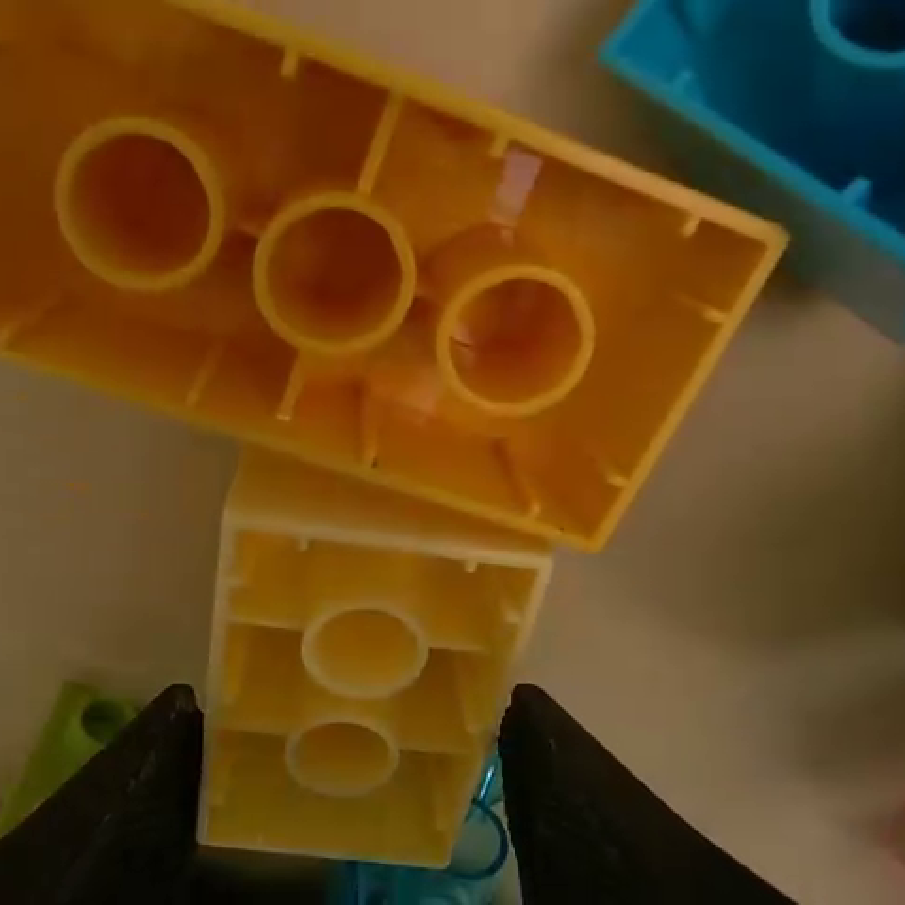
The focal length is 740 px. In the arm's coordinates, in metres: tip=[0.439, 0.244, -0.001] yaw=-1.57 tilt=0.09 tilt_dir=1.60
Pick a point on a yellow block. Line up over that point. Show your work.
Yellow block: at (361, 700)
Where the gripper would land: (349, 726)
Offset right in the image ≈ 0.002 m
Offset up in the image ≈ 0.013 m
Image right, in the arm's axes = (cos(yaw), sin(yaw)) = (cos(-1.57), sin(-1.57)) = (0.001, -1.000)
Image up, in the arm's axes = (-sin(yaw), cos(yaw)) = (1.000, 0.001)
Move = offset right * image right + offset up * image up = 0.002 * (0.001, -1.000) + 0.013 * (1.000, 0.001) = (0.013, -0.002) m
Goal = tip + move = (0.439, 0.244) + (0.013, -0.002) = (0.452, 0.242) m
Distance to move = sqrt(0.013^2 + (-0.002)^2) = 0.013 m
Lined up before moving (within 0.02 m)? 0.013 < 0.02, so yes
